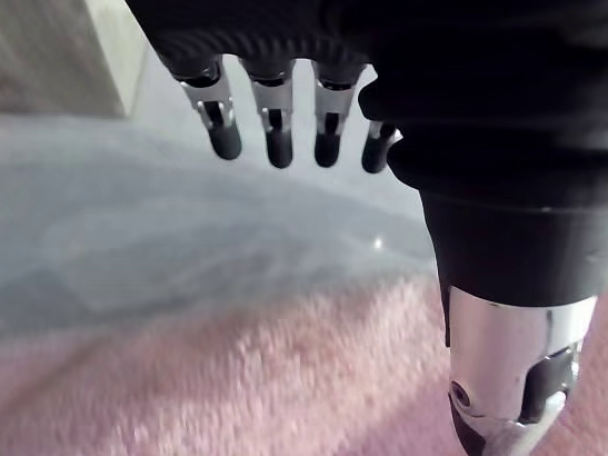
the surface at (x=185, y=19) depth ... 7.7 centimeters
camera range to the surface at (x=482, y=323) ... 6.8 centimeters
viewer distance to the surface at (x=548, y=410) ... 7.0 centimeters
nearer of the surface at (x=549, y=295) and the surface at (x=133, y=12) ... the surface at (x=549, y=295)
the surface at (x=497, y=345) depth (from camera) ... 6.7 centimeters
